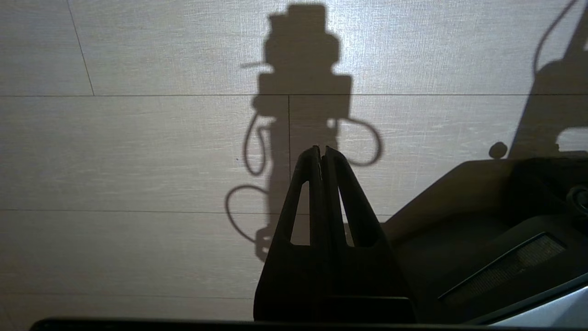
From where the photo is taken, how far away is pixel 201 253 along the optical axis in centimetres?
55.2

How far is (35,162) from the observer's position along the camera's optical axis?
1.641 ft

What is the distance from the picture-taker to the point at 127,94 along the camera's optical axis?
0.442 metres

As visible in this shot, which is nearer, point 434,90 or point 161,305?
point 434,90

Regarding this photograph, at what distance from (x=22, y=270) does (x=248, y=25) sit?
2.177 feet

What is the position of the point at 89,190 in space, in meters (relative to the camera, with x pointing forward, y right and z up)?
(0.513, -0.360, -0.035)

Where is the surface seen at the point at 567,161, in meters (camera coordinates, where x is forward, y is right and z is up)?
(0.450, 0.409, 0.012)

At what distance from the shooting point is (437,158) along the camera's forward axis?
18.23 inches

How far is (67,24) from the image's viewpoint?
409 mm

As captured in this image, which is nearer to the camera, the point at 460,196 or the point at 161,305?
the point at 460,196

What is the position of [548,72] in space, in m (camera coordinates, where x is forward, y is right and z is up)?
(0.408, 0.346, 0.134)

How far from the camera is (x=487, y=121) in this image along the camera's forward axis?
0.438 m

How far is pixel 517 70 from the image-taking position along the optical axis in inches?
16.08

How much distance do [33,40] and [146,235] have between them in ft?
1.122

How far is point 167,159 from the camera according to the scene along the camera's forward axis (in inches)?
18.92

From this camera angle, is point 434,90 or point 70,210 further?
point 70,210

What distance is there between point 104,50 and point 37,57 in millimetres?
107

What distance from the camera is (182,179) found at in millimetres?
494

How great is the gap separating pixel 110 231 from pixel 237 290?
262 millimetres

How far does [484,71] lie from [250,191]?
38.6cm

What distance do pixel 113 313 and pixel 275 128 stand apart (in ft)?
1.769
